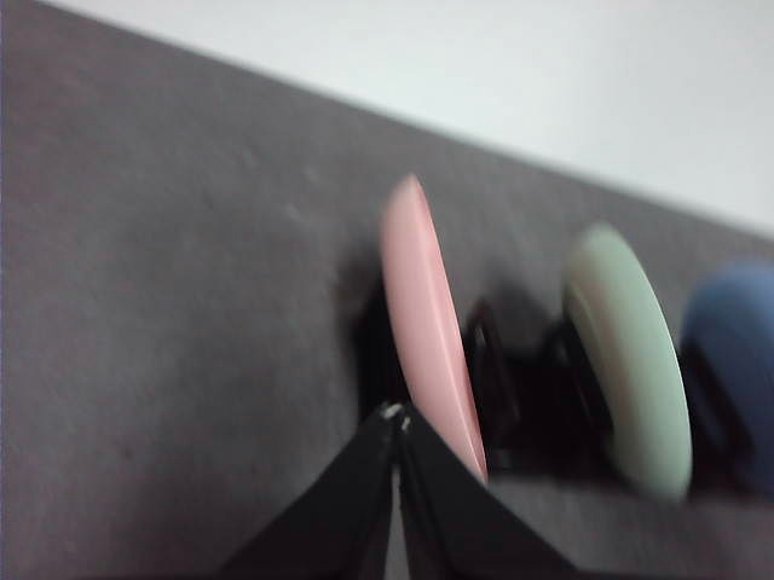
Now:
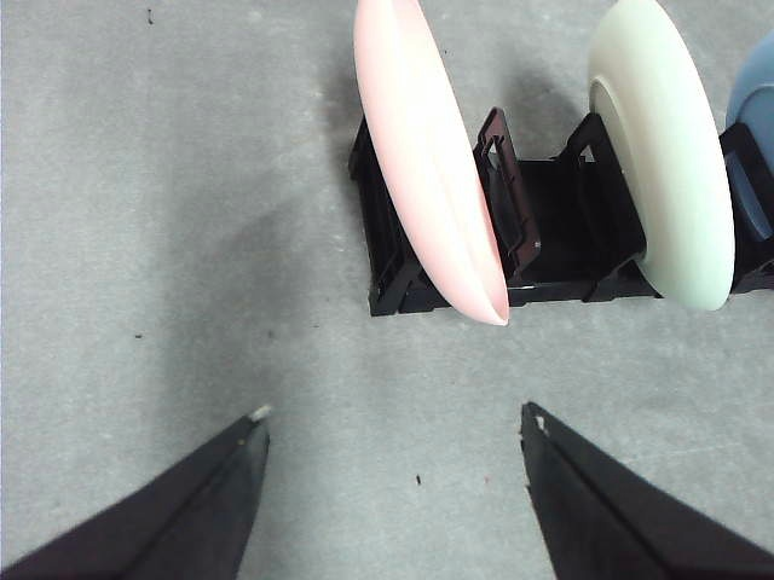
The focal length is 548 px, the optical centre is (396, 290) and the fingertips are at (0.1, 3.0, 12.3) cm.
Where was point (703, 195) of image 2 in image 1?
[662, 388]
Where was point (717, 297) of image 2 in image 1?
[678, 479]
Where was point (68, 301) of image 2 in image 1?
[71, 410]
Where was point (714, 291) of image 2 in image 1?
[675, 472]
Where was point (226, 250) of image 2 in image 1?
[230, 389]
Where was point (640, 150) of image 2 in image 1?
[607, 344]
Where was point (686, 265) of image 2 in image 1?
[650, 444]
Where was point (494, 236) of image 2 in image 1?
[474, 405]
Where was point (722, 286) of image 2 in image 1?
[683, 469]
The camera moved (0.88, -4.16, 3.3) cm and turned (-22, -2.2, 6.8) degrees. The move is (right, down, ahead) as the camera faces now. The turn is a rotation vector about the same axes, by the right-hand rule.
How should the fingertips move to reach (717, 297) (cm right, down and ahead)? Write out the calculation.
Match in image 1: (678, 479)
Lens distortion: small
Corrected for the turn = (678, 479) rotated by (22, 2.2, -6.8) degrees = (700, 229)
Shift in y = 229 - 297 = -68 px
Pixels from centre = 229 - 290 = -61 px
Depth = (focal length × move down - pixels from centre × move ahead) / shift = (548 × (-4.16) - (-61) × 3.3) / (-68) = (-2279.68 - (-201.3)) / (-68) = -2078.38 / (-68) = 30.6 cm
Right of the camera = (x - centre x) × depth / focal length = (717 - 396) × 30.6 / 548 = 17.9 cm
Down from the camera = (y - centre y) × depth / focal length = (297 - 290) × 30.6 / 548 = 0.4 cm
Offset = (right, down, depth) - fingertips = (17.9, 0.4, 30.6) - (0.1, 3.0, 12.3) = (17.8, -2.6, 18.3) cm
Between the fingers? no
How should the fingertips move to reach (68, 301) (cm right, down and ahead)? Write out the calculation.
Match in image 1: (71, 410)
Lens distortion: small
Corrected for the turn = (71, 410) rotated by (22, 2.2, -6.8) degrees = (109, 232)
Shift in y = 232 - 301 = -69 px
Pixels from centre = 232 - 290 = -58 px
Depth = (focal length × move down - pixels from centre × move ahead) / shift = (548 × (-4.16) - (-58) × 3.3) / (-69) = (-2279.68 - (-191.4)) / (-69) = -2088.28 / (-69) = 30.3 cm
Right of the camera = (x - centre x) × depth / focal length = (68 - 396) × 30.3 / 548 = -18.1 cm
Down from the camera = (y - centre y) × depth / focal length = (301 - 290) × 30.3 / 548 = 0.6 cm
Offset = (right, down, depth) - fingertips = (-18.1, 0.6, 30.3) - (0.1, 3.0, 12.3) = (-18.2, -2.4, 18.0) cm
Between the fingers? no
